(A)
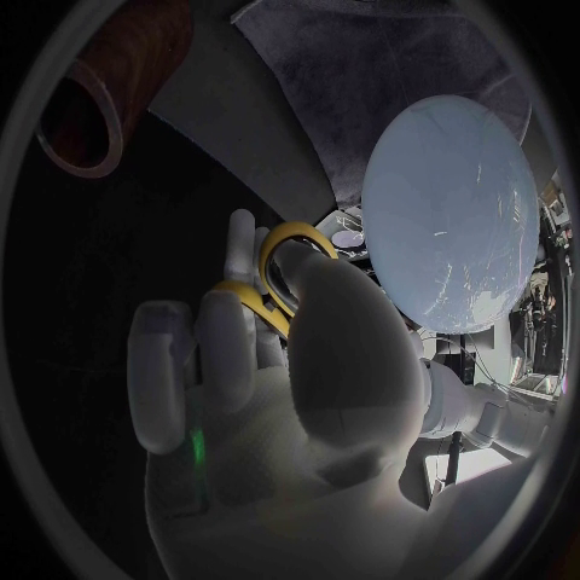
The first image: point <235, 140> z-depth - 17 cm.
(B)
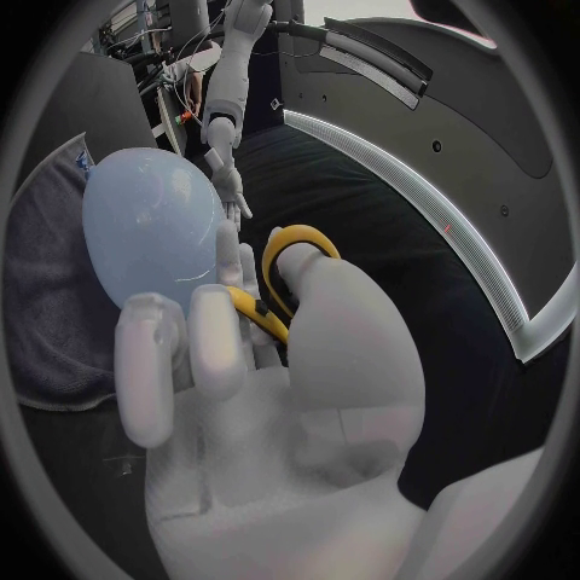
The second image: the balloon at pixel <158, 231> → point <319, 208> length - 121 cm.
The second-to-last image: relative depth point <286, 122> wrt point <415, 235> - 7 cm.
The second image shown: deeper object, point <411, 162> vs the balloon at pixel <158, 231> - Point <411, 162>.
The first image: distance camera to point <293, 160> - 21 cm.
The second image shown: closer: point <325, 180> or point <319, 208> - Point <319, 208>.
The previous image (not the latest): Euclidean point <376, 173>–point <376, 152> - 2 cm.
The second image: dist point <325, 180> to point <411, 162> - 83 cm.
